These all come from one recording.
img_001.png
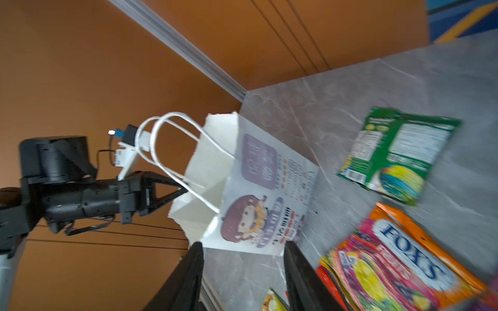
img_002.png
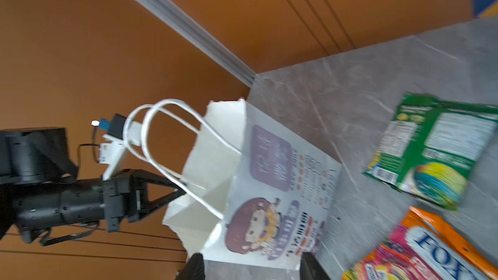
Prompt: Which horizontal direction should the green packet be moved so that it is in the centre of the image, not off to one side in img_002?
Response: Left.

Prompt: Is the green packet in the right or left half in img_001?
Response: Right.

